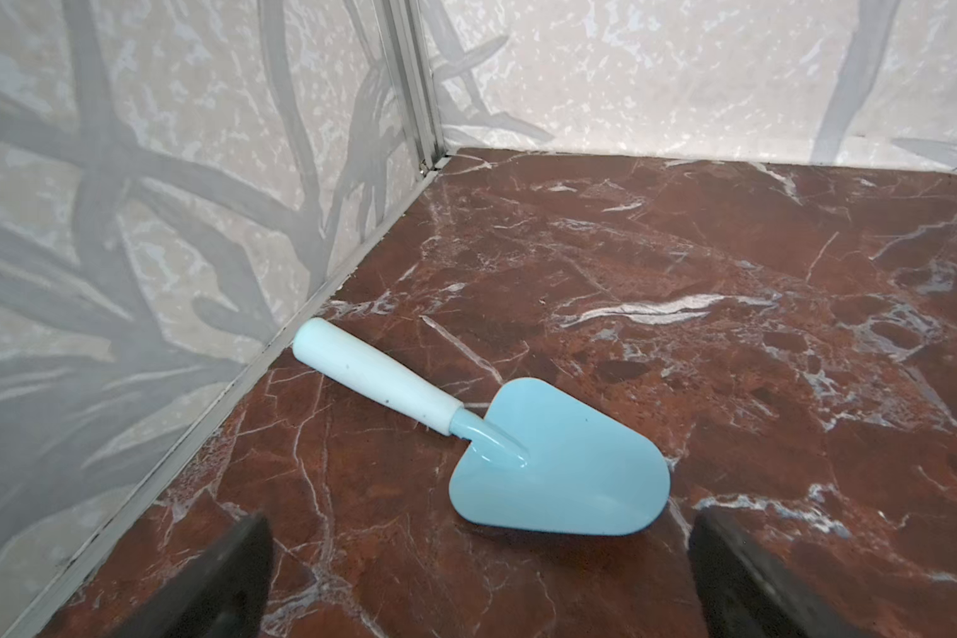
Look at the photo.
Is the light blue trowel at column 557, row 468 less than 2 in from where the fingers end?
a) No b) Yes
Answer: a)
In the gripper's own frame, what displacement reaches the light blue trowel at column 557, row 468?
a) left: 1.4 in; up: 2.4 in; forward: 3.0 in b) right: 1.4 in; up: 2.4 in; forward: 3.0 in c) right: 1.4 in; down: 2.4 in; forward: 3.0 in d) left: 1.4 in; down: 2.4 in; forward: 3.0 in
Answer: c)
